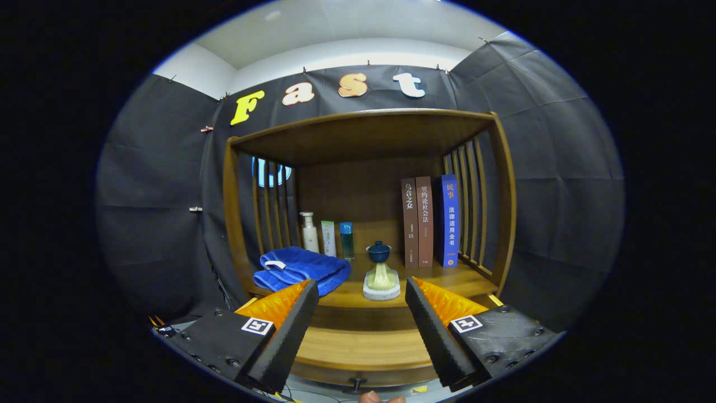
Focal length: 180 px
Operator: Need depth of pixel (471, 271) from the camera. Give it in millimeters. A rough figure will do.
Robot: About 366 millimetres.
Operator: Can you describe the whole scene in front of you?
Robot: A wooden shelf with slatted sides stands in front of black fabric, holding a blue cloth on the left, some toiletry containers behind it, a dark blue object on a pale stand near the middle, and three thick books on the right. Colourful letters spelling "Fast" hang on the fabric above it. Two dark gripper jaws with orange parts and square black-and-white markers reach in from the bottom.
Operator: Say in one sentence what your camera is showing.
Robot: A fisheye view shows a wooden shelf unit holding books, bottles, a blue cloth and a small dark blue object on a pale stand, with gripper jaws in the foreground.
Operator: Work out how far the spot seen at (458, 276) is from the camera's viewpoint. Give it in millimeters. A rough figure will do.
Robot: About 357 millimetres.
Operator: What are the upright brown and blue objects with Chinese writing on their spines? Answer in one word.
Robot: Books
Operator: Which of these is closer to the viewer: the wooden cabinet seen at (506, 184) or the folded blue towel seen at (302, 269)?
Robot: The wooden cabinet.
